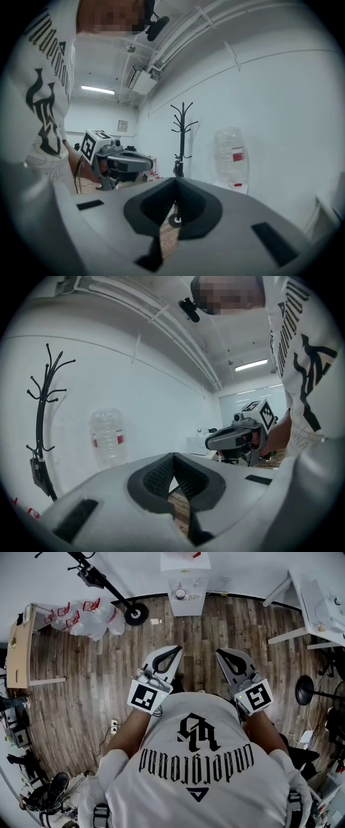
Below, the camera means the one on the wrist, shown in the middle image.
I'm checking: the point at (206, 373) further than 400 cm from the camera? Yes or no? no
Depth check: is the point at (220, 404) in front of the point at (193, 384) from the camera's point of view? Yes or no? no
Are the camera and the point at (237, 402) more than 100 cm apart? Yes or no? yes
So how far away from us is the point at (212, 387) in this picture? I'd say 360 cm.
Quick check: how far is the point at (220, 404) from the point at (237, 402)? It comes to 77 cm.
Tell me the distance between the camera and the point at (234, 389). Roughly 305 cm from the viewpoint.
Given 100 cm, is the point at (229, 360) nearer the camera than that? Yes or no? no
